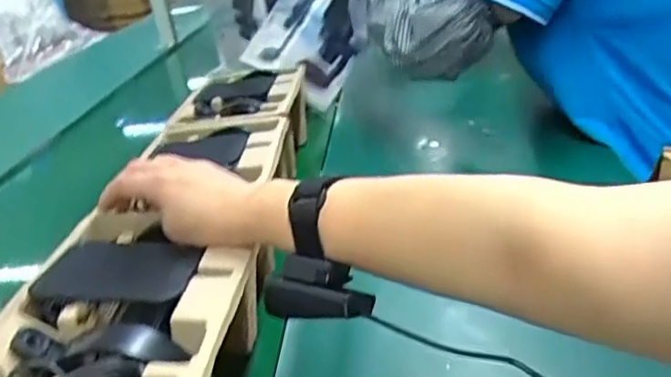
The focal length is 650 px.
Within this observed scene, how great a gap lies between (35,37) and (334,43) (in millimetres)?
2067

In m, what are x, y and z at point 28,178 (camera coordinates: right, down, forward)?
(-1.044, -0.036, 2.210)

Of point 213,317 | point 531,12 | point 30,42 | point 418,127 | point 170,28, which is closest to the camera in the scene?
point 213,317

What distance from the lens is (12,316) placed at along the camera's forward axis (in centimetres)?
41.4

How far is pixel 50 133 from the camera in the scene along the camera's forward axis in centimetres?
208.9

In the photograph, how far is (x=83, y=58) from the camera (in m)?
2.003

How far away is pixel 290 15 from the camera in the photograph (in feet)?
3.571

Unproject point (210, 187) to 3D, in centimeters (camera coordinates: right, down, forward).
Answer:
(-9.1, -0.1, 47.4)

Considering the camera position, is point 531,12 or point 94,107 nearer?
point 531,12

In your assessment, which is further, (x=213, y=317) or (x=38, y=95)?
(x=38, y=95)

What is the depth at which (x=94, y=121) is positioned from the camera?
2.137 meters

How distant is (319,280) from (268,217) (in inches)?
2.46

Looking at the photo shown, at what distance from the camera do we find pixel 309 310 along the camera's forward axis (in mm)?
410

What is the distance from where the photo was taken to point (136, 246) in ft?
1.602

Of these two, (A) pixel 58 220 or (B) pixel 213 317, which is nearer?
(B) pixel 213 317

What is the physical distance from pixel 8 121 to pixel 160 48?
58.6 cm

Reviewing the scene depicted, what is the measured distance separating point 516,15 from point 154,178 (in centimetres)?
47.9

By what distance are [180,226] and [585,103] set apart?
1.731 feet

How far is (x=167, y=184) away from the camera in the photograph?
47.9cm

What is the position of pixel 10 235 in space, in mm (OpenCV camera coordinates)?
(-1160, 168, 2318)

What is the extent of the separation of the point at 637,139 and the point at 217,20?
1.027 m

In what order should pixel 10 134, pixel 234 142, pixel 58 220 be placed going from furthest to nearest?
1. pixel 58 220
2. pixel 10 134
3. pixel 234 142

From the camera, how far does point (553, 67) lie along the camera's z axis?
76.9cm
